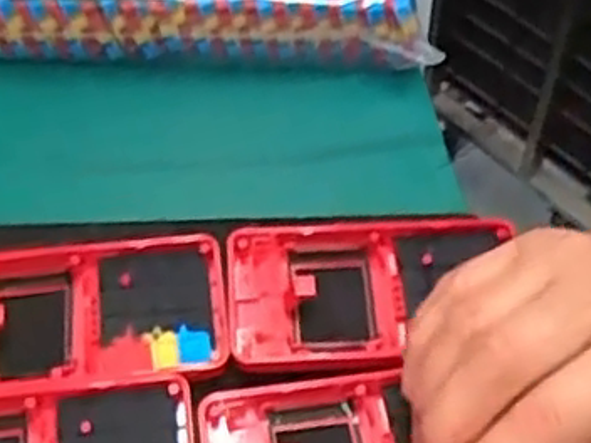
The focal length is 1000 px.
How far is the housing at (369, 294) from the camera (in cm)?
41.5
